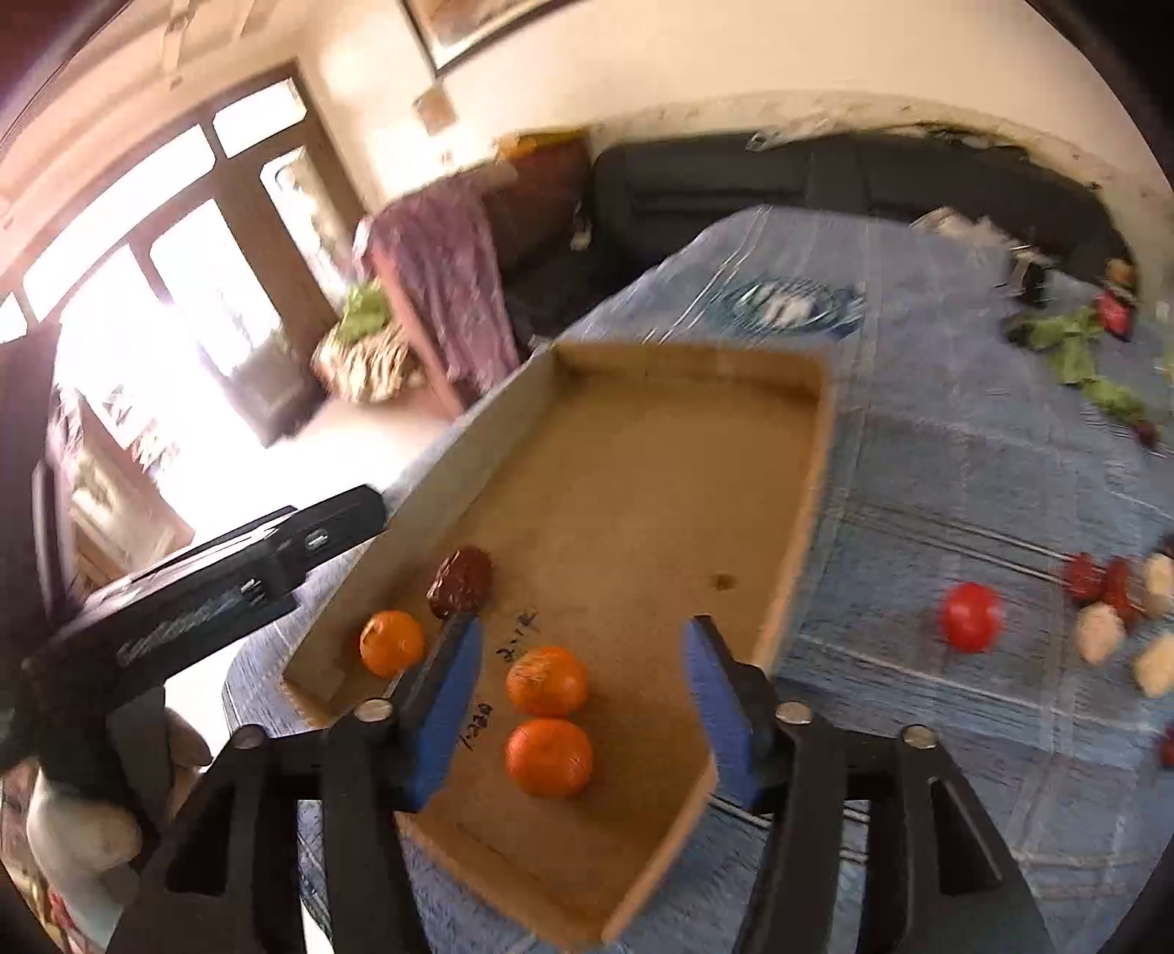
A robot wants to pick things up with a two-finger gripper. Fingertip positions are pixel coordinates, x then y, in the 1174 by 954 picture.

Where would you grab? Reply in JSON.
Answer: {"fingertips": [[501, 732], [621, 721]]}

